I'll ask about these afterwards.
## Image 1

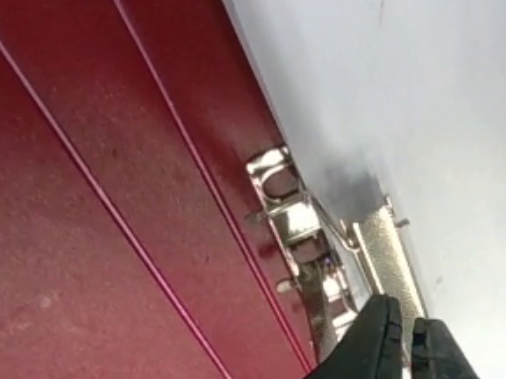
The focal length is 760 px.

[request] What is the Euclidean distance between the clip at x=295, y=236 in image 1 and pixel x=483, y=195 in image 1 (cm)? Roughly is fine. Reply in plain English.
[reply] A string stretched from the clip at x=295, y=236 in image 1 to pixel x=483, y=195 in image 1 would measure 5 cm.
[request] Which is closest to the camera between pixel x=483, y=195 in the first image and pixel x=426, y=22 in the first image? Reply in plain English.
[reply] Measured from the camera, the closer of pixel x=483, y=195 in the first image and pixel x=426, y=22 in the first image is pixel x=426, y=22 in the first image.
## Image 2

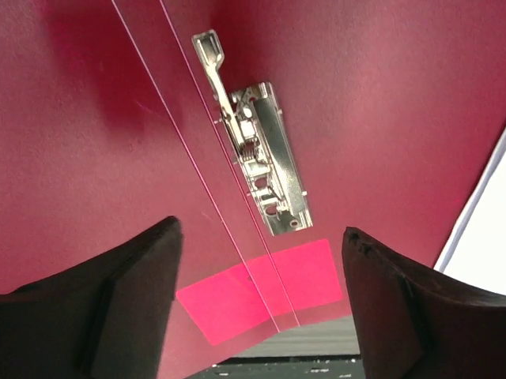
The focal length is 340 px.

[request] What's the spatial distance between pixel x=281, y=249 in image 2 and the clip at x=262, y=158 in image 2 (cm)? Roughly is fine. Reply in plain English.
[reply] The clip at x=262, y=158 in image 2 lies at a distance from pixel x=281, y=249 in image 2 of about 7 cm.
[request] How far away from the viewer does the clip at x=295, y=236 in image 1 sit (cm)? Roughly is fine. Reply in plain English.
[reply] The depth of the clip at x=295, y=236 in image 1 is 17 cm.
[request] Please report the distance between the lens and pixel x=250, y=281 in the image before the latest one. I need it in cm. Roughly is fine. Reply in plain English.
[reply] The depth of pixel x=250, y=281 in the image before the latest one is 18 cm.
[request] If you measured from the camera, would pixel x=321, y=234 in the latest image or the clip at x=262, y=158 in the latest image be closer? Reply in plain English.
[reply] Of pixel x=321, y=234 in the latest image and the clip at x=262, y=158 in the latest image, the shallower in depth is the clip at x=262, y=158 in the latest image.
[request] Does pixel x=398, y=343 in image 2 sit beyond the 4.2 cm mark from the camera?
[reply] yes
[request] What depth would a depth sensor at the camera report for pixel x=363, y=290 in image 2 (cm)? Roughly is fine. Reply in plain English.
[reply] As far as I can tell, pixel x=363, y=290 in image 2 is 11 cm from the camera.
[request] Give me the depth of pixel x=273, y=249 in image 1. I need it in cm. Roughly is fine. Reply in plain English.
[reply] From the lens, pixel x=273, y=249 in image 1 is about 17 cm away.
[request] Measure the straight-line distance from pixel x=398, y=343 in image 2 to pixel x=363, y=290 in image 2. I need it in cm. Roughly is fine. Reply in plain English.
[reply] The distance of pixel x=398, y=343 in image 2 from pixel x=363, y=290 in image 2 is about 3 cm.
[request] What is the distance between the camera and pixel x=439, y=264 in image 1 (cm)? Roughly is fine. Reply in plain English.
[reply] Pixel x=439, y=264 in image 1 sits 20 cm from the camera.
